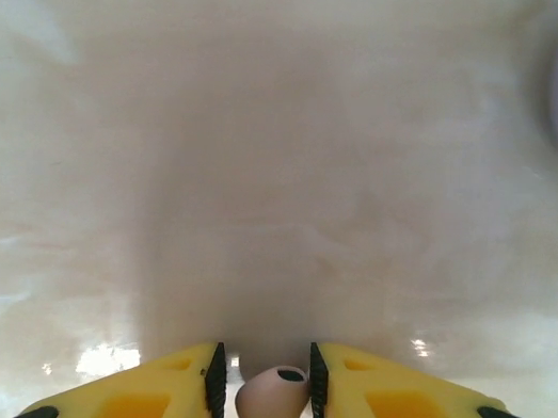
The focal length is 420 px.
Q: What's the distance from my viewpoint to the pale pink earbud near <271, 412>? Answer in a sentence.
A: Measured from the camera, the pale pink earbud near <271, 412> is 88 millimeters away.
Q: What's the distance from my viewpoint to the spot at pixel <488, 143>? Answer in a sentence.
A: Measured from the camera, the spot at pixel <488, 143> is 83 millimeters away.
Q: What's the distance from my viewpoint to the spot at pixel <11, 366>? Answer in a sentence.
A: Measured from the camera, the spot at pixel <11, 366> is 92 millimeters away.
